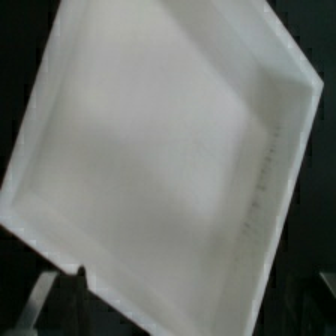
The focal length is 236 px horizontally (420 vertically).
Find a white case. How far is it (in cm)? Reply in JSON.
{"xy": [165, 150], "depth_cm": 12.7}
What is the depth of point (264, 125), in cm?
14.0
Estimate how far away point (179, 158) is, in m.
0.129
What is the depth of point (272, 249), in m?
0.122
